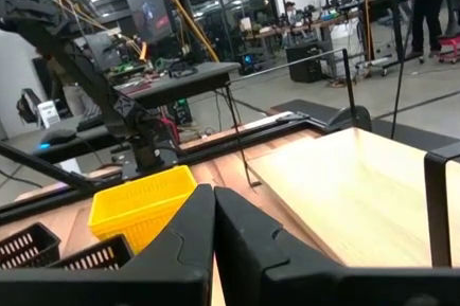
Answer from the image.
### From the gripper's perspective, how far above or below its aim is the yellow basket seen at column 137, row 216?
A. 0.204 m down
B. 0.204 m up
A

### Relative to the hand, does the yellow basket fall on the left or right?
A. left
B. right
A

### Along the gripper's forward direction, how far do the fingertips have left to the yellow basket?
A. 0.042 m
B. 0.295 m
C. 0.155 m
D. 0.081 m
B

